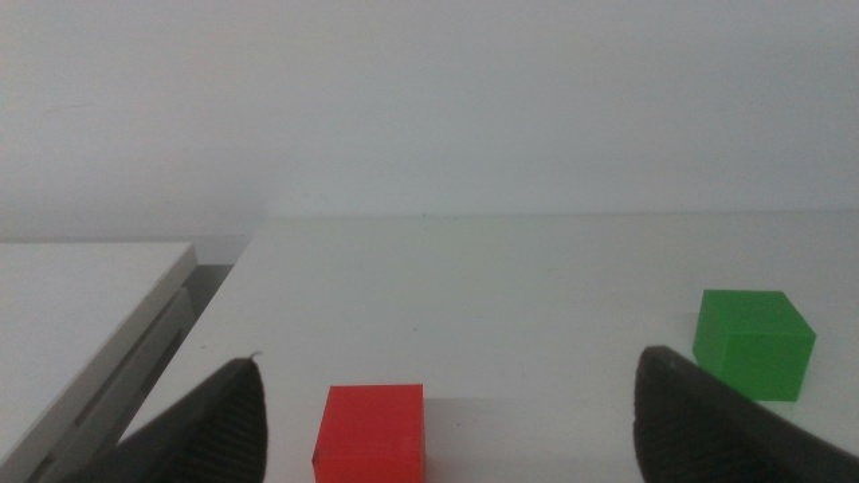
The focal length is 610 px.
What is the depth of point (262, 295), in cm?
51.7
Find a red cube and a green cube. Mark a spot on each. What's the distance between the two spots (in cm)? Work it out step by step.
Red cube: pixel (369, 432), depth ≈ 27.2 cm
Green cube: pixel (754, 344), depth ≈ 36.6 cm
Difference in the image plane ≈ 22.2 cm
Depth difference = 36.6 - 27.2 = 9.4 cm
Total distance = √(difference in the image plane² + depth difference²) = √(22.2² + 9.4²) = 24.1 cm
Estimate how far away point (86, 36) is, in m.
0.574
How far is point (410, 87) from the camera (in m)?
0.589
